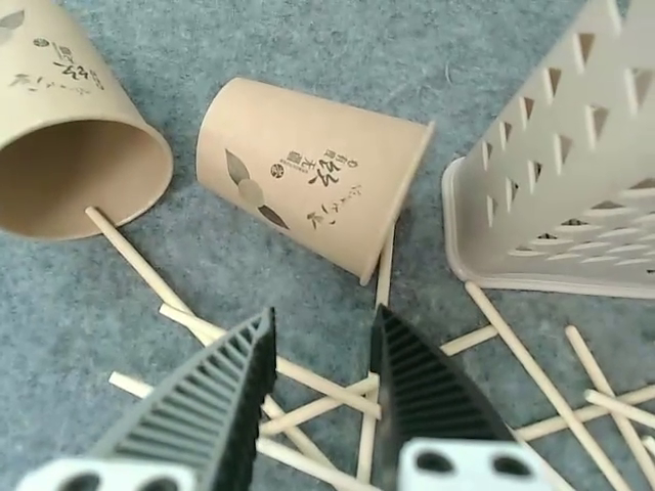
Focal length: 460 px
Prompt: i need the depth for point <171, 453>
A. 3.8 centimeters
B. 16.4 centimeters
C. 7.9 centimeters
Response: C.

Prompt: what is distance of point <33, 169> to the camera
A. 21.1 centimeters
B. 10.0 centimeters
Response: A.

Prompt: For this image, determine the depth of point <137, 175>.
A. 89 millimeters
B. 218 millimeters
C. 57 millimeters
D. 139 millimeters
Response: B.

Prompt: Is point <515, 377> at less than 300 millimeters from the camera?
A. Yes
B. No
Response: A.

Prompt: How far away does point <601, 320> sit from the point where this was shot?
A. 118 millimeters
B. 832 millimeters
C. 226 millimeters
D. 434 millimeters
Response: C.

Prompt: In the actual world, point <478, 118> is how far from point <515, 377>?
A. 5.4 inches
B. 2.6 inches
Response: A.

